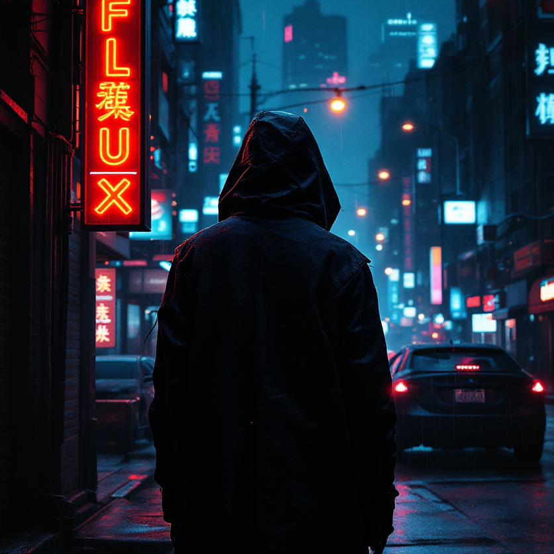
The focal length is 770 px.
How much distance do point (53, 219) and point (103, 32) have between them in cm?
199

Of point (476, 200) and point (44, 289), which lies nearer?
point (44, 289)

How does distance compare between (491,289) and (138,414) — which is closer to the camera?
(138,414)

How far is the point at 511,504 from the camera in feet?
23.6

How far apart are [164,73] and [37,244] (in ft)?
77.9

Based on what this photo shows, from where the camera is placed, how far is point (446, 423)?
30.4 ft

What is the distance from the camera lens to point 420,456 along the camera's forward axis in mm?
10696

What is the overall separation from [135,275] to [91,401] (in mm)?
17843

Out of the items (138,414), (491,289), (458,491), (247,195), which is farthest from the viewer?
(491,289)

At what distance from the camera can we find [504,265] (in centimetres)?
3829

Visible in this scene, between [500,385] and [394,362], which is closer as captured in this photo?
[500,385]

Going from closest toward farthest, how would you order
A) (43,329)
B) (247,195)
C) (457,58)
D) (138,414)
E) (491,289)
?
(247,195), (43,329), (138,414), (491,289), (457,58)

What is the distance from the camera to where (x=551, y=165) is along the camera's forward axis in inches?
1243

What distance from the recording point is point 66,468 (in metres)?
6.61

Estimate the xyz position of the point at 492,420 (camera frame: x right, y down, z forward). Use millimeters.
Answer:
(2602, 1735, 9252)

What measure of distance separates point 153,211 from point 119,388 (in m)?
11.0

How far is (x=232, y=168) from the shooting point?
8.52 feet

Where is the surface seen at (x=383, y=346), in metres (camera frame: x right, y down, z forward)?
(0.31, 0.20, 2.25)

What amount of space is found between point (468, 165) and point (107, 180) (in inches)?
1699

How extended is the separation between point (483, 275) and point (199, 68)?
23.7 metres

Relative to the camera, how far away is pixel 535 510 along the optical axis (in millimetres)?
6884

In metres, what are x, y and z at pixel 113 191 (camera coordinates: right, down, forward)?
(-1.51, -0.79, 7.12)

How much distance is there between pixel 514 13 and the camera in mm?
36576
